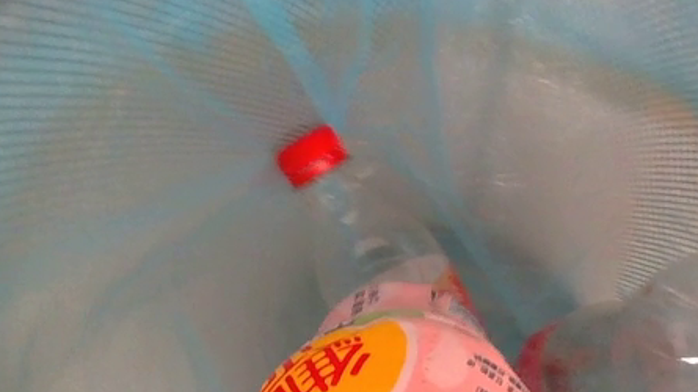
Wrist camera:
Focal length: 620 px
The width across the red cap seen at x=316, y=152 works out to 2 centimeters.
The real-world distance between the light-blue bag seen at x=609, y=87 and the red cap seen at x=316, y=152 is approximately 12 centimeters.
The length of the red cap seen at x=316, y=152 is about 3 centimeters.
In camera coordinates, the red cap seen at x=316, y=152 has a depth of 26 centimeters.
